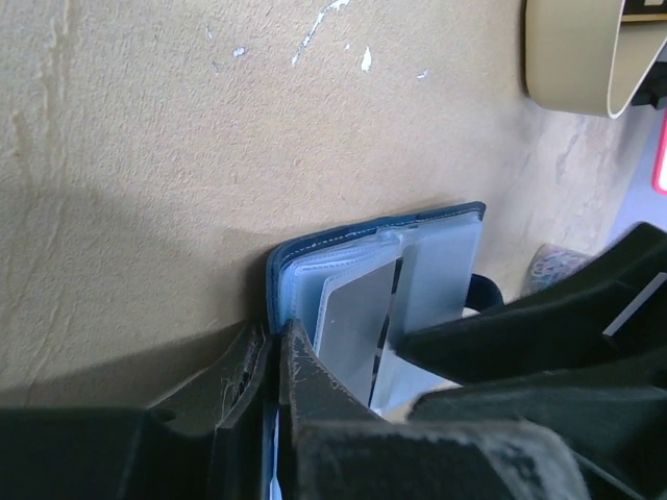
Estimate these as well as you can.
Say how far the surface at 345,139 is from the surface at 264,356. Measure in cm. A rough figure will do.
Roughly 8 centimetres in a straight line.
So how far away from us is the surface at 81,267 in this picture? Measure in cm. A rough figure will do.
About 10 centimetres from the camera.
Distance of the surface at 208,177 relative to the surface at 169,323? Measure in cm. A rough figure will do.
It's about 4 centimetres.
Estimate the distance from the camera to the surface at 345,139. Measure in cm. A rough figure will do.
It's 16 centimetres away.
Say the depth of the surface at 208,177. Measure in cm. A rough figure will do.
Roughly 12 centimetres from the viewpoint.
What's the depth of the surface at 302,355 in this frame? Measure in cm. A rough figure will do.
About 11 centimetres from the camera.
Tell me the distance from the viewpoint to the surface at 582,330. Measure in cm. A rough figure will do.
It's roughly 20 centimetres from the lens.
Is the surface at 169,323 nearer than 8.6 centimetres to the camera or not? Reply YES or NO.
NO
